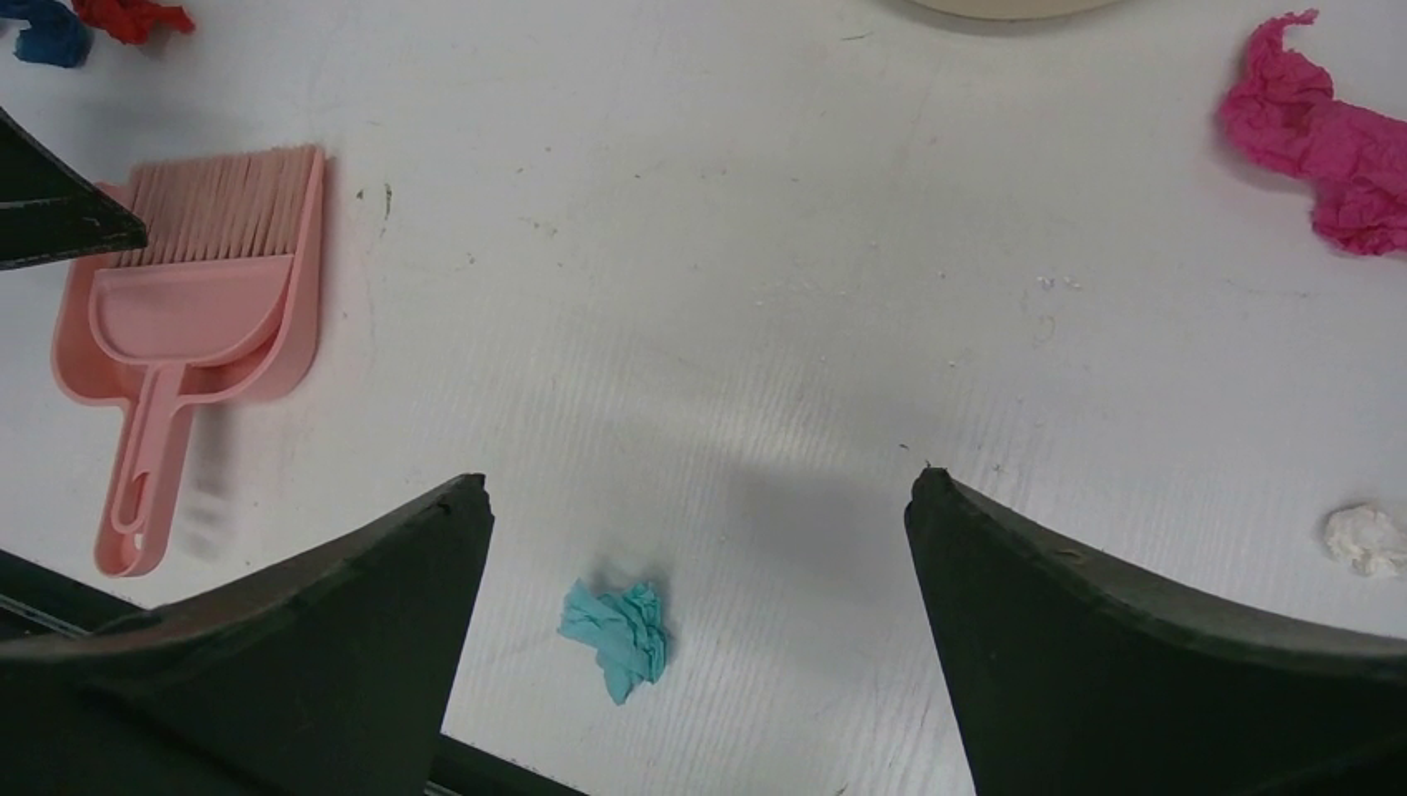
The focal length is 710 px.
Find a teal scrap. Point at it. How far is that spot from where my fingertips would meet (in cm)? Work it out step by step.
Where the fingertips would meet: pixel (690, 486), depth ≈ 14.9 cm
Teal scrap: pixel (618, 635), depth ≈ 28.6 cm
Ahead = object depth - fingertip depth = 28.6 - 14.9 = 13.7 cm
Right of the fingertips ≈ -3.0 cm
Down from the fingertips ≈ 7.7 cm
Total distance = sqrt(ahead^2 + right^2 + down^2) = sqrt(13.7^2 + (-3.0)^2 + 7.7^2) = 16.0 cm
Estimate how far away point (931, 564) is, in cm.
13.4
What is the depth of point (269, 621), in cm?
7.5
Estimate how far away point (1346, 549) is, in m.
0.250
